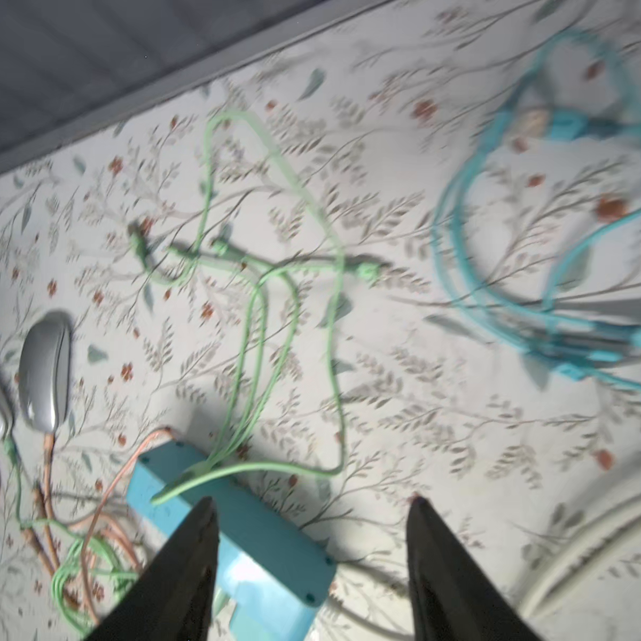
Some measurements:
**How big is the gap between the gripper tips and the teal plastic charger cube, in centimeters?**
17 centimeters

